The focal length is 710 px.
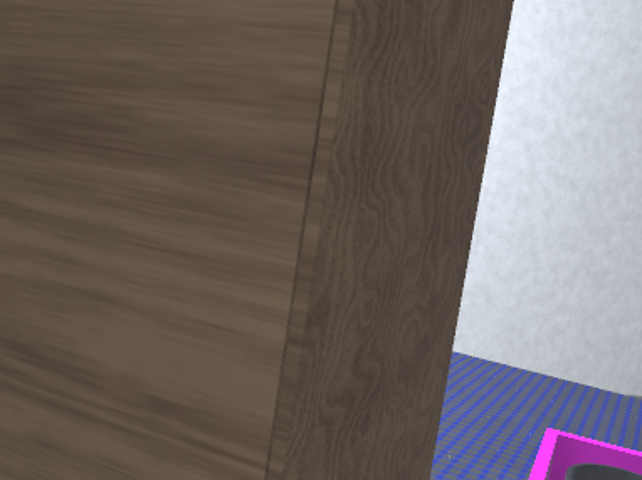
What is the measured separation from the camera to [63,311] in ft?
1.283

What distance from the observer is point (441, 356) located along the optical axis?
0.568m

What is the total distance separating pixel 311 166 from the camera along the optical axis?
0.323 meters

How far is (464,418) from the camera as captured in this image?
3.141 ft

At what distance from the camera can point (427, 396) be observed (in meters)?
0.553

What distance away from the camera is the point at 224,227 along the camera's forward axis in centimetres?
34.4

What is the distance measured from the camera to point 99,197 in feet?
1.237

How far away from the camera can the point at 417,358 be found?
0.508m
